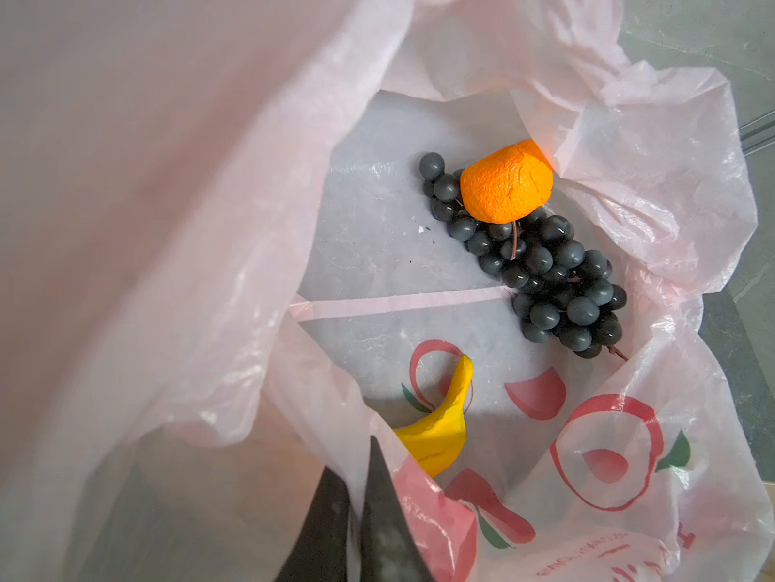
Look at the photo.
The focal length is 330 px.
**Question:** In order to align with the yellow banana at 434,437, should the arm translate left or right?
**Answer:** right

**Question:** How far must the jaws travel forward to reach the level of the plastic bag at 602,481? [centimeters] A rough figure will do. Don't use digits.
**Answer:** five centimetres

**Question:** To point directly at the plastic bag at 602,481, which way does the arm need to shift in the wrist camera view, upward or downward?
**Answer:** down

